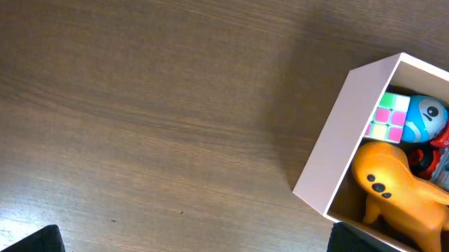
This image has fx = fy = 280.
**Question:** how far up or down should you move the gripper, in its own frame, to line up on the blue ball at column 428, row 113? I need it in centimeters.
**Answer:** For the arm to point straight at the blue ball at column 428, row 113, its up/down shift in the gripper frame is 4.2 cm down.

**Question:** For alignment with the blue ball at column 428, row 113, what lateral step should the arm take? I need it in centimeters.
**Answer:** Maybe 26.9 cm to the right.

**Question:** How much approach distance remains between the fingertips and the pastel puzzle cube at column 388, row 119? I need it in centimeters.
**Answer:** The pastel puzzle cube at column 388, row 119: 23.6 cm.

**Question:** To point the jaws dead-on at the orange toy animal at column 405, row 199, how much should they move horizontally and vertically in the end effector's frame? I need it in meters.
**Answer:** The sideways and vertical offset from the gripper's axis to the orange toy animal at column 405, row 199 is 0.239 m to the right and 0.131 m down.

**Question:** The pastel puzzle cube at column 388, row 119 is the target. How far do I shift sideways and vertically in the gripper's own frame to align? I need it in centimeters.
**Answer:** The gripper should go 22.4 cm to the right and 5.0 cm down.

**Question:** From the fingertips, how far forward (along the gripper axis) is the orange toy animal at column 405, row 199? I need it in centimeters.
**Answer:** Around 18.8 cm forward.

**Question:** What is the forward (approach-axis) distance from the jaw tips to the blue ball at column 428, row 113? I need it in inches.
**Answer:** 9.3 in.

